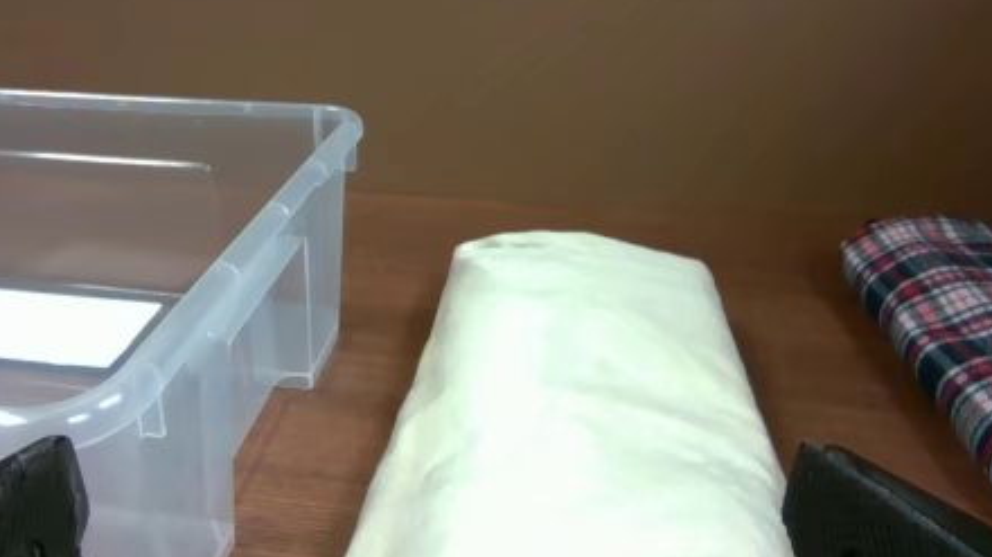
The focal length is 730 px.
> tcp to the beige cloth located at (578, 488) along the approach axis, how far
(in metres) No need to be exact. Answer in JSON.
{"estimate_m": 0.13}
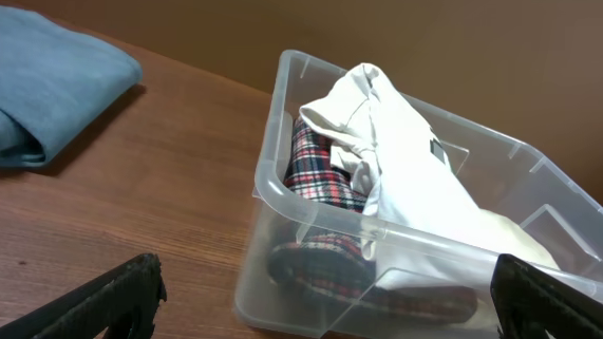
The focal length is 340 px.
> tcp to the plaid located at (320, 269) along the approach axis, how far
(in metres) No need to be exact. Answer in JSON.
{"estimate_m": 0.09}
